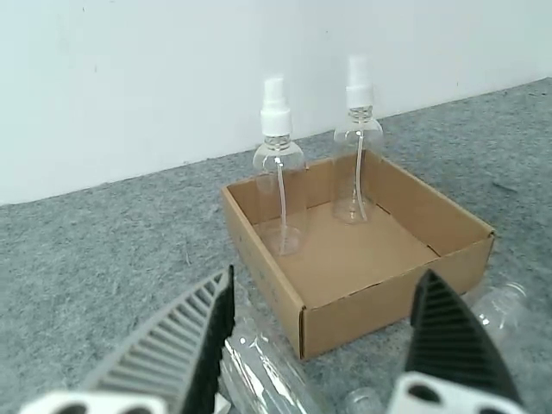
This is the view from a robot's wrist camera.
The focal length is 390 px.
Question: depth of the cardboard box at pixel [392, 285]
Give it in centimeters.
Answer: 25.2 centimeters

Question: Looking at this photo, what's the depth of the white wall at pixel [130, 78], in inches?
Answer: 16.5 inches

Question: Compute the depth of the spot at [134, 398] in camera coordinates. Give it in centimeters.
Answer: 7.2 centimeters

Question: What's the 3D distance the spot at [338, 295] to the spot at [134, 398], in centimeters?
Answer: 24.4 centimeters

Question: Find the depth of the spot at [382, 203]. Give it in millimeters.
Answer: 390 millimeters

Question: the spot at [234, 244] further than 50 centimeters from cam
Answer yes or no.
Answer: No

